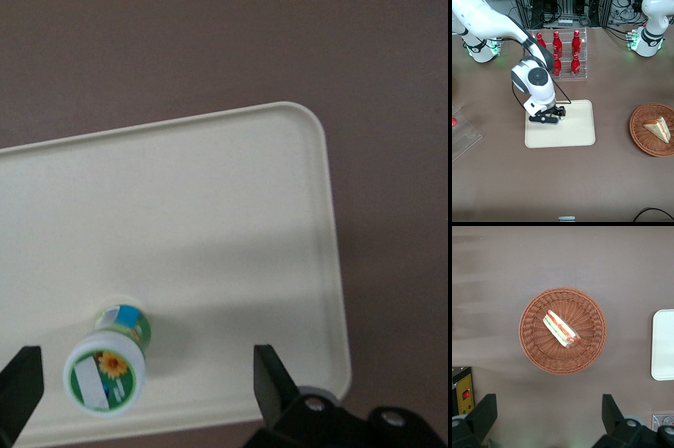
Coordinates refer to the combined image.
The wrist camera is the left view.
**How far is the green gum at (107, 368) beyond where the jaws currently end, along the gripper axis?**
Around 7.9 cm forward.

**Relative to where the hand is now, is the green gum at (107, 368) left or right?**
Left, that's it.

